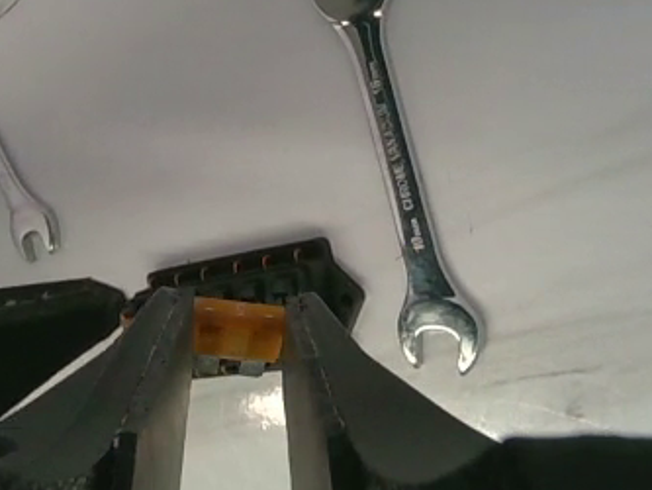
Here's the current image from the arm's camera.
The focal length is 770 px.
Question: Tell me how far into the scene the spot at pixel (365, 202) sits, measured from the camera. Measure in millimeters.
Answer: It's about 312 millimeters away.

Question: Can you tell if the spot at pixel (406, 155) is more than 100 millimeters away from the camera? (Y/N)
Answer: Y

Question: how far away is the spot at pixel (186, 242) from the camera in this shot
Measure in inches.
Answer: It's roughly 13.9 inches from the lens.

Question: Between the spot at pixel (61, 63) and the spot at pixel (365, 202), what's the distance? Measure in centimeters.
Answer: Straight line: 17.5 centimeters.

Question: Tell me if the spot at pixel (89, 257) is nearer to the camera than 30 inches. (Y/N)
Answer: Y

